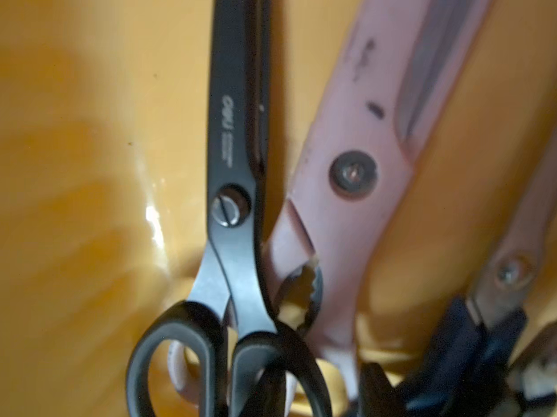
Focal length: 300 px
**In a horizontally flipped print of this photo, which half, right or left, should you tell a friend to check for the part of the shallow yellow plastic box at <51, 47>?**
right

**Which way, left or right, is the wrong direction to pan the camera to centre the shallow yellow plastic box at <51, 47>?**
right

